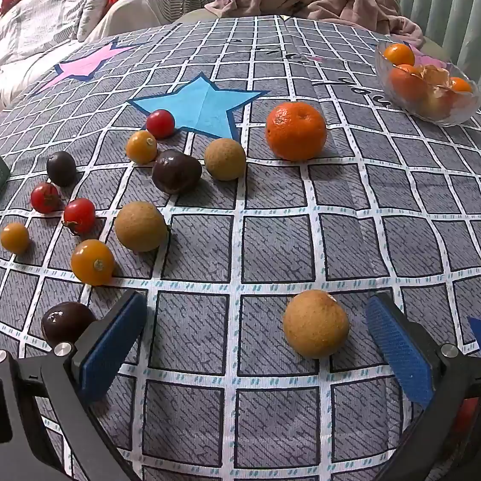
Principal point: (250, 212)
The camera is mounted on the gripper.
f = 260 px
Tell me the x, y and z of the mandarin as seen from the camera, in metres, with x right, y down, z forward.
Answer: 0.024, -0.051, 0.147
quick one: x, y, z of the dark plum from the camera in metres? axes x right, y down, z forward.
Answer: -0.081, 0.044, 0.085
